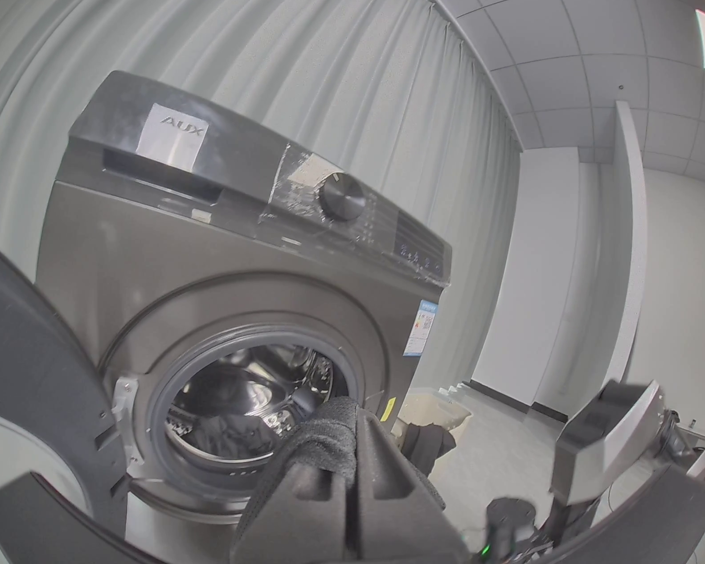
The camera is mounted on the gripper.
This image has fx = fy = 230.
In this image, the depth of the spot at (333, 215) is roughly 26.3 centimetres.
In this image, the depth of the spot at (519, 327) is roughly 206.9 centimetres.
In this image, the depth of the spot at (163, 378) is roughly 19.6 centimetres.
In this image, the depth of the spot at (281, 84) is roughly 67.6 centimetres.
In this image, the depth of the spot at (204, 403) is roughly 52.0 centimetres.
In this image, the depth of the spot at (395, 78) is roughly 99.3 centimetres.
